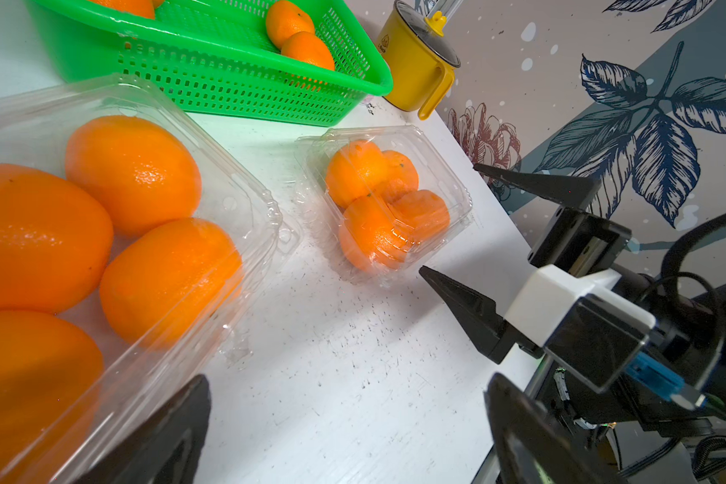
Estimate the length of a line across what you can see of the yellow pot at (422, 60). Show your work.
Actual span: about 16.5 cm
Edge pixels: (377, 41), (454, 77)
Span in the image = sqrt((454 - 377)^2 + (77 - 41)^2) = 85 px
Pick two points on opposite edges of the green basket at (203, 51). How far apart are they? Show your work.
Actual span: about 34.9 cm
Edge pixels: (49, 52), (377, 52)
Span in the image = 377 - 49 = 328 px
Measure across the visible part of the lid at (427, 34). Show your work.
Actual span: about 16.7 cm
Edge pixels: (396, 0), (457, 67)
Span in the image = sqrt((457 - 396)^2 + (67 - 0)^2) = 91 px
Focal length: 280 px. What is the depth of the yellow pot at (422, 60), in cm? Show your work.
Distance from the camera = focal length * actual span / span in the image = 280 * 16.5 / 85 = 54.4 cm
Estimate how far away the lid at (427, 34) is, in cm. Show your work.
Distance from the camera = focal length * actual span / span in the image = 280 * 16.7 / 91 = 51.4 cm
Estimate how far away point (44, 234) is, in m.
0.129
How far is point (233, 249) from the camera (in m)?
0.178
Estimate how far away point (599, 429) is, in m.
0.395
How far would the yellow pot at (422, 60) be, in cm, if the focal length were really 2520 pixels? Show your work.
Distance from the camera = focal length * actual span / span in the image = 2520 * 16.5 / 85 = 489.2 cm
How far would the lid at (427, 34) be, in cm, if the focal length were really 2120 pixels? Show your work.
Distance from the camera = focal length * actual span / span in the image = 2120 * 16.7 / 91 = 389.1 cm
